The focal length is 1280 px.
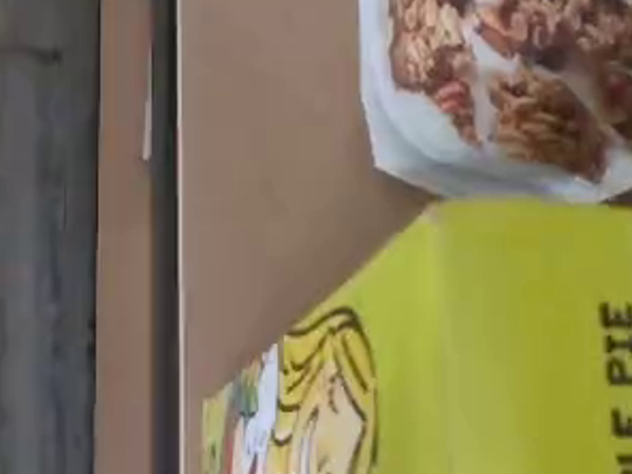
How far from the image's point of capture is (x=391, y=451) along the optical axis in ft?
0.508

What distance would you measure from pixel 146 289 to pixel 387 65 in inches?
27.13

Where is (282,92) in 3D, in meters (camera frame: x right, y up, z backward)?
(-0.008, 0.035, -0.316)

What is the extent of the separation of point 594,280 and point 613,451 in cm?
1.9

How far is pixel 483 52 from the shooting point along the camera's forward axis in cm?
26.3

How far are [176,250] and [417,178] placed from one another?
60mm

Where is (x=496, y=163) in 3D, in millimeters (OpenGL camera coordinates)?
(39, 16, -281)

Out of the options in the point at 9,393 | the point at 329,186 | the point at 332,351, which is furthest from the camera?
the point at 9,393

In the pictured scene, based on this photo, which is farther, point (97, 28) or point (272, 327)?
point (97, 28)

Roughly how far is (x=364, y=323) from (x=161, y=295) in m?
0.165

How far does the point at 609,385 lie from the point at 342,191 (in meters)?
0.170

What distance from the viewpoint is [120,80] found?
3.321 feet

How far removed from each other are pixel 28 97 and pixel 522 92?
34.01 inches

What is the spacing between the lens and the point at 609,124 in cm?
25.0

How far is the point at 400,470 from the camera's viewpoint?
0.152m

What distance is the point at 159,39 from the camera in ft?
1.174

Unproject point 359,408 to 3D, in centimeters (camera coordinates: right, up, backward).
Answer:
(0.6, -2.2, -16.8)

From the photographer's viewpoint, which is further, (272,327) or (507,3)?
(272,327)

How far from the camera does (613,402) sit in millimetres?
145

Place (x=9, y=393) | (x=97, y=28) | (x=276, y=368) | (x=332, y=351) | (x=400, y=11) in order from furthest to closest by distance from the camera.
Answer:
1. (x=97, y=28)
2. (x=9, y=393)
3. (x=400, y=11)
4. (x=276, y=368)
5. (x=332, y=351)

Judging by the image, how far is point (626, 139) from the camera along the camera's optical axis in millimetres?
249

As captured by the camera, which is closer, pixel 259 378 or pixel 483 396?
pixel 483 396

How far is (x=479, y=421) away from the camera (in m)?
0.142
